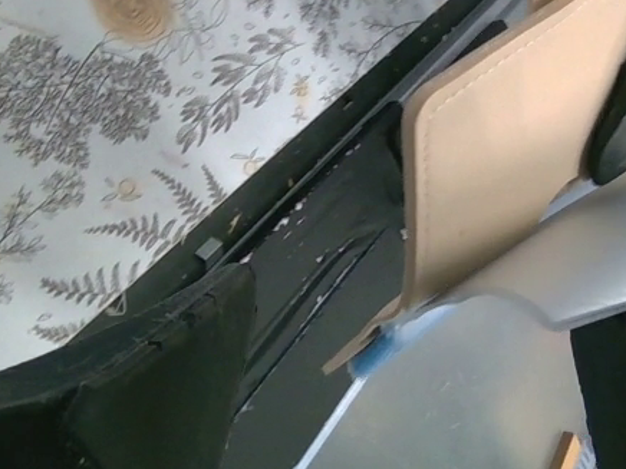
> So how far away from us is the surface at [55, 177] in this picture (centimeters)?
29.1 cm
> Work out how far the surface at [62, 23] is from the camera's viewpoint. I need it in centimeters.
29.1 cm
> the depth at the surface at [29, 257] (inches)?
11.2 in
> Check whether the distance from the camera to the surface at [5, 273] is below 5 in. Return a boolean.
false
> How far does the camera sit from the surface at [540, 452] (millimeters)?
596 mm
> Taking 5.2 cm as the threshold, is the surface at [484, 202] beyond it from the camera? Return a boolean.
true
